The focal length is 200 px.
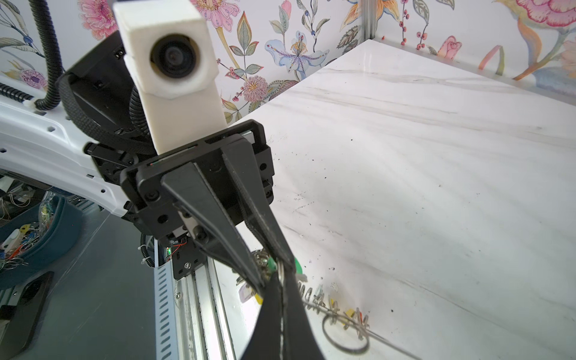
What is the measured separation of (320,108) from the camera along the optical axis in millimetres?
564

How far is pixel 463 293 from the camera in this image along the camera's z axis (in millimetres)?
266

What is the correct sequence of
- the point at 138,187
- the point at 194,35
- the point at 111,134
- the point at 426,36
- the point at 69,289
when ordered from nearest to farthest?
the point at 194,35 → the point at 138,187 → the point at 111,134 → the point at 69,289 → the point at 426,36

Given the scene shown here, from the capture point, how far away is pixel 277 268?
0.093 metres

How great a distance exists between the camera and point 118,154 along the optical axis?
0.198 m

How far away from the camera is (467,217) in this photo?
31.2 cm

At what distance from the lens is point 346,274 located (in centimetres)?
31.8

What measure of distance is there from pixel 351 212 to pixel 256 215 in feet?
0.997

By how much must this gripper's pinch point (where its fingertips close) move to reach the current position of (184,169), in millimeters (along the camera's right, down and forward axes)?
(-56, -51, 26)

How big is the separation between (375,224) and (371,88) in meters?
0.362

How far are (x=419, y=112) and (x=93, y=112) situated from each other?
1.809 ft

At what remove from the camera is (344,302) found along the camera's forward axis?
299 millimetres

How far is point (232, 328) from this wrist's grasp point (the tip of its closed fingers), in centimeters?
30.6

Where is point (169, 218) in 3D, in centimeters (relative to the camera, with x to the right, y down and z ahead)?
(-7.5, 3.1, 13.7)

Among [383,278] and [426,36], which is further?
[426,36]

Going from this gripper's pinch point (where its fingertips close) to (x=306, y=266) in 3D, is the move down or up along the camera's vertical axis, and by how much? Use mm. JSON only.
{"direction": "down", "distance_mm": 104}

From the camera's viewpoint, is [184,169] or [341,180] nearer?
[184,169]

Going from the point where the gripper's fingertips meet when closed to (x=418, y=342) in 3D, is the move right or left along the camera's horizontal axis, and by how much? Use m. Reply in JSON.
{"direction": "right", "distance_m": 0.175}

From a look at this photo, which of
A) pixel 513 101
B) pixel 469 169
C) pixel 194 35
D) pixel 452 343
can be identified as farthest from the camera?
pixel 513 101

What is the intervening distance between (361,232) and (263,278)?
30.1 cm

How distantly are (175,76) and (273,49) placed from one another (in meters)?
0.619

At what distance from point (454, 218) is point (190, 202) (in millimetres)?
388

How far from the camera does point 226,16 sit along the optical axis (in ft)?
1.749

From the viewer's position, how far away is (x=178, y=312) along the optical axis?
363mm

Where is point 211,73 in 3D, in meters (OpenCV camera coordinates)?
(-0.038, -0.049, 0.110)

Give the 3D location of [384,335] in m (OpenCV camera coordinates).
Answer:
(0.138, 0.205, 0.266)
